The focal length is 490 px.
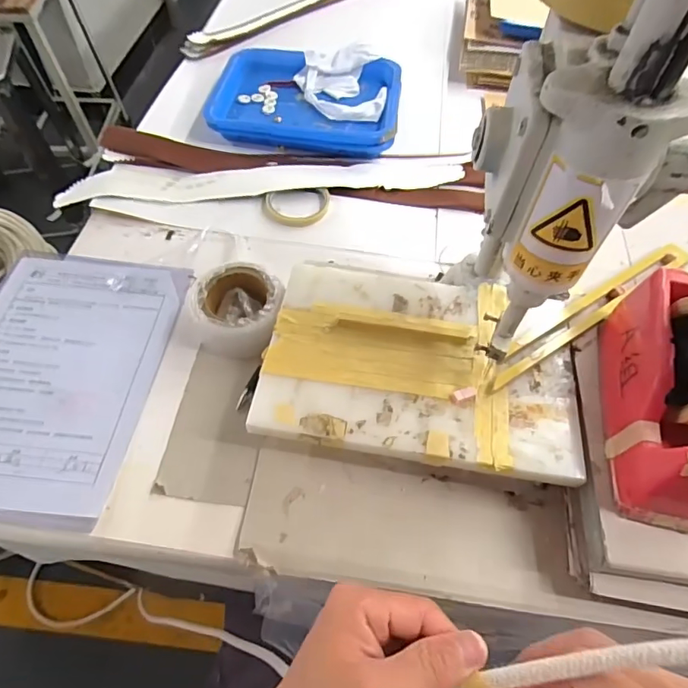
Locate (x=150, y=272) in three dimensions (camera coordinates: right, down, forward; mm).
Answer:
(-238, -88, 599)

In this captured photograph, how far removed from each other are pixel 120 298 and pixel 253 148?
30.6 centimetres

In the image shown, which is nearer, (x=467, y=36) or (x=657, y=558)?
(x=657, y=558)

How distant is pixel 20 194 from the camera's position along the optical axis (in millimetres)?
1568

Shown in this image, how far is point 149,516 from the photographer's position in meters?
0.45

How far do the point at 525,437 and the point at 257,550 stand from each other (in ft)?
0.84

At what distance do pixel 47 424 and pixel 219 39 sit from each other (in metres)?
0.71

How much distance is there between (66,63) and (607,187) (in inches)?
74.89

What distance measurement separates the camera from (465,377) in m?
0.47

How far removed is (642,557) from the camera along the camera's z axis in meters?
0.39

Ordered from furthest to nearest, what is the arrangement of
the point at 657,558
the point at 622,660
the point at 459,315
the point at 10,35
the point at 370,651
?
1. the point at 10,35
2. the point at 459,315
3. the point at 657,558
4. the point at 370,651
5. the point at 622,660

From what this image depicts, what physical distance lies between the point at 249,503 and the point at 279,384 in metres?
0.11

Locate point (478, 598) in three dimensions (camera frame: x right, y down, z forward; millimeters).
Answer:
(116, 218, 419)

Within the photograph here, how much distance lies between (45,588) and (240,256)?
2.900 ft

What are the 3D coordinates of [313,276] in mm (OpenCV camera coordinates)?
(-33, -73, 522)

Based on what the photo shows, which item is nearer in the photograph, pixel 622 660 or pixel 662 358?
pixel 622 660

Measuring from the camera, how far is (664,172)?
0.32 m

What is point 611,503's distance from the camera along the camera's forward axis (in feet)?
1.32

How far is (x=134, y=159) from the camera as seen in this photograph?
68.2 centimetres

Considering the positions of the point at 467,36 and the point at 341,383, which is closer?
the point at 341,383

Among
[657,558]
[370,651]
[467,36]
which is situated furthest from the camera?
[467,36]

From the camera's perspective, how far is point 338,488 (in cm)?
46.5

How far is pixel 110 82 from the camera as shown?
1.69m
